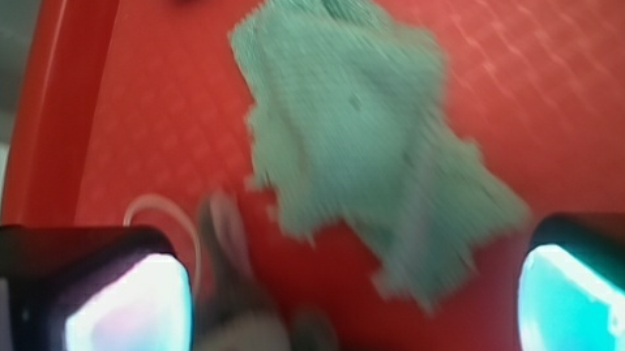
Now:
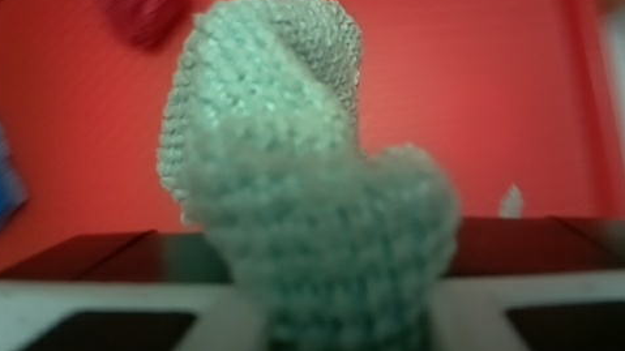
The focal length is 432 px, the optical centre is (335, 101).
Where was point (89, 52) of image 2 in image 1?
out of view
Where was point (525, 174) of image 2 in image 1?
out of view
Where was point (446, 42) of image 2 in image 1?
out of view
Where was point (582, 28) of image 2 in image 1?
out of view
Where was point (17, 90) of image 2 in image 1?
out of view
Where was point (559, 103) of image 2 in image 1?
out of view
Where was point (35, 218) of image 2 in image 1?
out of view
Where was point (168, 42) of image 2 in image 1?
out of view
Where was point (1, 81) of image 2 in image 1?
out of view
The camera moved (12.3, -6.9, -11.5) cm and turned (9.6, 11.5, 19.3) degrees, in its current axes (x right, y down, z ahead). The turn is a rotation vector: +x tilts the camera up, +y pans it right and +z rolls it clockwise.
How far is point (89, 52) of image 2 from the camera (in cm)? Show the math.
In image 1: out of view, so can't triangulate
Depth by eye ≈ 26.5 cm
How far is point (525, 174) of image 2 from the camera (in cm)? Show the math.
In image 1: out of view, so can't triangulate
Depth by eye ≈ 25.2 cm
